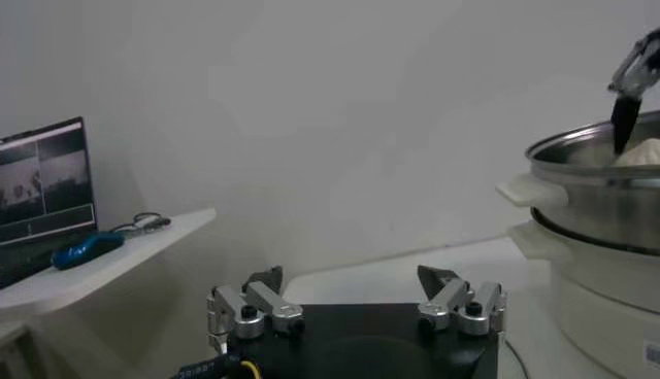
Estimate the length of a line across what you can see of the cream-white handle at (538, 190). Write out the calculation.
Physical size ≈ 6.7 cm
Edge pixels: (497, 190), (565, 190)
Size in the image = 565 - 497 = 68 px
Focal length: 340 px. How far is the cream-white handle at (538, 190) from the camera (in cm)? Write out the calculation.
Distance from the camera = focal length · physical size / size in the image = 340 · 6.7 / 68 = 33.5 cm
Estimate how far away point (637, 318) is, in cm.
29.2
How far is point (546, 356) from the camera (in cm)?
37.4
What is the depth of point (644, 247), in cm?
27.0
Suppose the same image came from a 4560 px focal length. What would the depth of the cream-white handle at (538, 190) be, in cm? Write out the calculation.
Distance from the camera = focal length · physical size / size in the image = 4560 · 6.7 / 68 = 449.3 cm
